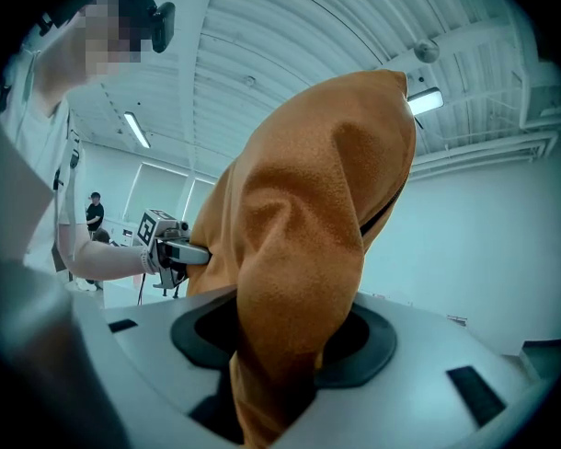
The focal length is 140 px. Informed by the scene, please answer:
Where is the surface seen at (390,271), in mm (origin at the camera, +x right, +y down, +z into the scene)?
(1734, 771, 1801)

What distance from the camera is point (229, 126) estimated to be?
79.55 inches

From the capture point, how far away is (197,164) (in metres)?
3.44

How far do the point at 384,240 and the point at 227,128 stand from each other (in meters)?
3.35

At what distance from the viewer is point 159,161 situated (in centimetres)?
313.4

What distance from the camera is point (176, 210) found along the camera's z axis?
3.55 metres

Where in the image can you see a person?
(96,211)

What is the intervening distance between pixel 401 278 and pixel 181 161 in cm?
560.6

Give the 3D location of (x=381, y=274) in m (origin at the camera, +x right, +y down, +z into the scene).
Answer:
(1.646, 0.842, 1.917)

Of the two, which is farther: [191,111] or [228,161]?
[228,161]

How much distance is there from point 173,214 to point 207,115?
9.937 feet

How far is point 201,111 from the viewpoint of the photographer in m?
1.68

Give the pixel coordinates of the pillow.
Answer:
(303, 236)

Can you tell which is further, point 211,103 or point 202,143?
point 202,143

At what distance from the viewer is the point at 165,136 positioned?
7.651ft

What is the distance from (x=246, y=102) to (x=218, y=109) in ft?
1.69

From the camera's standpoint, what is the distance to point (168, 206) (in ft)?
11.33

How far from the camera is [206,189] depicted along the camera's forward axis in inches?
156.35

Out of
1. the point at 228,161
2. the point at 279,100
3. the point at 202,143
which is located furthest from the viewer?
the point at 228,161
